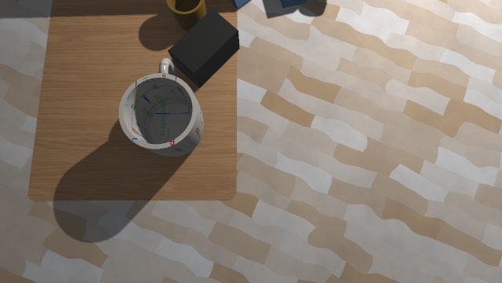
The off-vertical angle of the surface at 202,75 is 0 deg.
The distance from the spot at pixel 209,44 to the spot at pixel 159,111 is 0.103 m.
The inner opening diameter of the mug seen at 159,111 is 0.070 m.
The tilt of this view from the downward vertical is 11 deg.
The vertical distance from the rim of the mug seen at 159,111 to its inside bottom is 0.074 m.
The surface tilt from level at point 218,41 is 1 deg.
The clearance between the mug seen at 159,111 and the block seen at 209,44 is 0.006 m.
